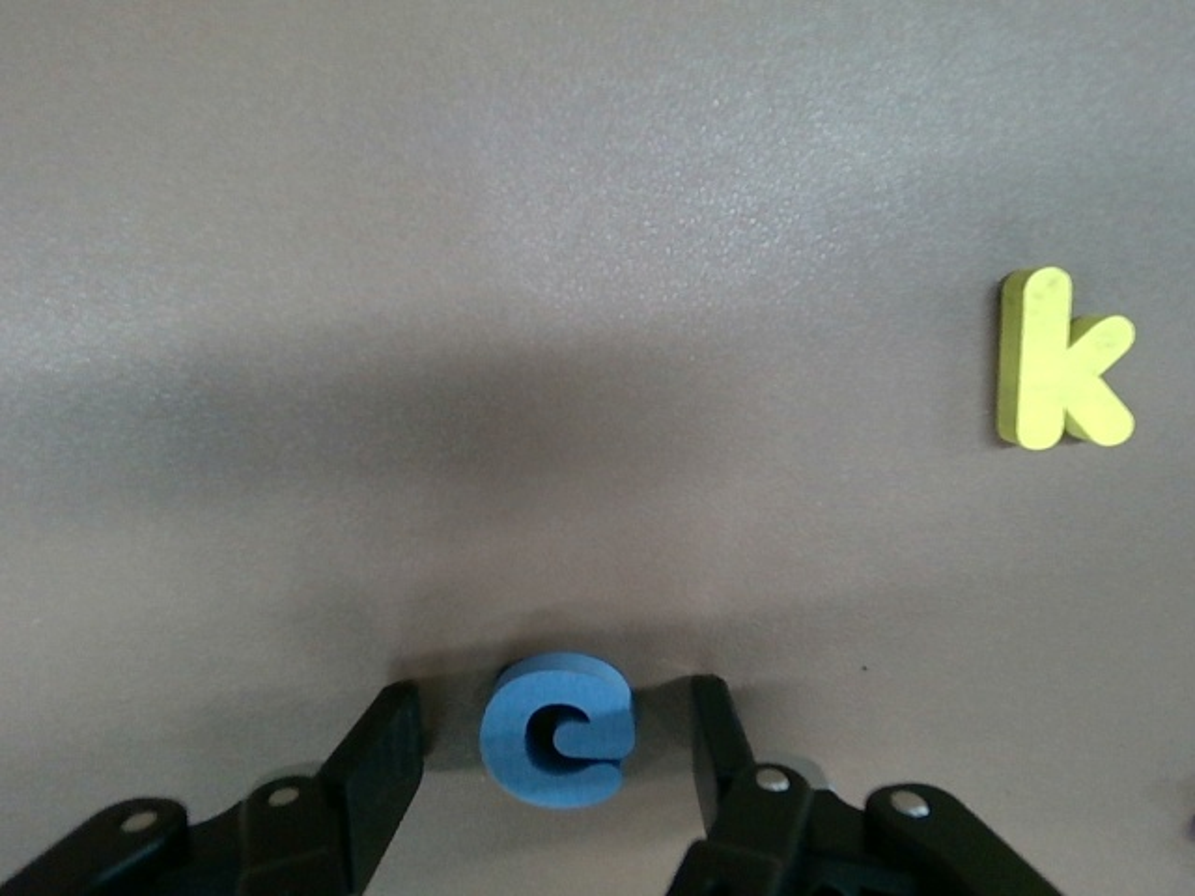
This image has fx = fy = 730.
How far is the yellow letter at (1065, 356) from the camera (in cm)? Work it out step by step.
Physical size: about 3.0 cm
Endpoints: (1064, 430), (1067, 274)
Size in the image = sqrt((1067 - 1064)^2 + (430 - 274)^2) = 156 px
Depth = focal length * physical size / size in the image = 730 * 3.0 / 156 = 14.0 cm
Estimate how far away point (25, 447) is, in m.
0.139
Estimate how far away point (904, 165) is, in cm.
13.1
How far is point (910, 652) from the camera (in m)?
0.150
